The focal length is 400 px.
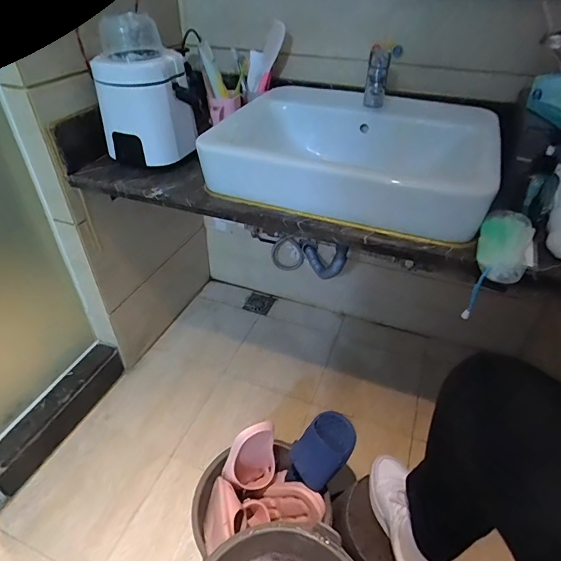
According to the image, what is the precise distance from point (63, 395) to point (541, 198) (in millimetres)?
1168

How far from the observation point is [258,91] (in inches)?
42.31

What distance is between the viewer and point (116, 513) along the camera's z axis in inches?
38.04

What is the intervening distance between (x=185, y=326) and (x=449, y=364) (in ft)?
3.073

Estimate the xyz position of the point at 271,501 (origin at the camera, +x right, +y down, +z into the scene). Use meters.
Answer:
(-0.019, 0.473, 0.850)

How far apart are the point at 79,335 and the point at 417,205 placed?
97.6 centimetres

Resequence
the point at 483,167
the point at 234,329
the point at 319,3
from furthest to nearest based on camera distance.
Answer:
the point at 234,329, the point at 319,3, the point at 483,167

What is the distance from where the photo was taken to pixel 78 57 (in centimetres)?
81.4

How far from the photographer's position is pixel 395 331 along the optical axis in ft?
4.712

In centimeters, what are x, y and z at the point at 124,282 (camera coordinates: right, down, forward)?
(-44.3, 0.5, 112.5)

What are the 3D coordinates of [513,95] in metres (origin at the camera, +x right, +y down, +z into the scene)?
(0.494, -0.391, 0.841)

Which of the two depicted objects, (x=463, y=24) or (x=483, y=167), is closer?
(x=483, y=167)

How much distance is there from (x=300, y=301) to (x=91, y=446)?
824 mm

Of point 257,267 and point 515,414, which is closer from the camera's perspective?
point 515,414

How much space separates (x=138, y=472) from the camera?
1045 millimetres

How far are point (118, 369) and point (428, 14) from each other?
1.279m

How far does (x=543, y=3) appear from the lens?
58.6 cm

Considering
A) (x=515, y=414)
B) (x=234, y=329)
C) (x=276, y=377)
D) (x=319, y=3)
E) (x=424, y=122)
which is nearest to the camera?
(x=515, y=414)

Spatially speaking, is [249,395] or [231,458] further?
[249,395]

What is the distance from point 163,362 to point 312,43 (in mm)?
1038

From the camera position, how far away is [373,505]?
0.793 m

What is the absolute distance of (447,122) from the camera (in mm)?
812

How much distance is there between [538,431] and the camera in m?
0.447
